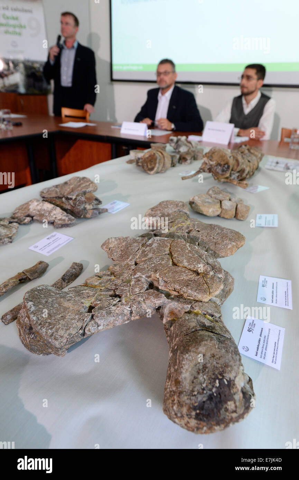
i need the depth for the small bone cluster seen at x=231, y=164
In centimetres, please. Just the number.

166.1

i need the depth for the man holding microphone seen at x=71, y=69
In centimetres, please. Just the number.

340.1

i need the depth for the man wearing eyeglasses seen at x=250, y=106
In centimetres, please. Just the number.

283.2

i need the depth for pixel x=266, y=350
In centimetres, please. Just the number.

95.1

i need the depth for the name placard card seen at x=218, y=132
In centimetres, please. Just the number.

233.0

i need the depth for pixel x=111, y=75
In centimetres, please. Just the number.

413.6

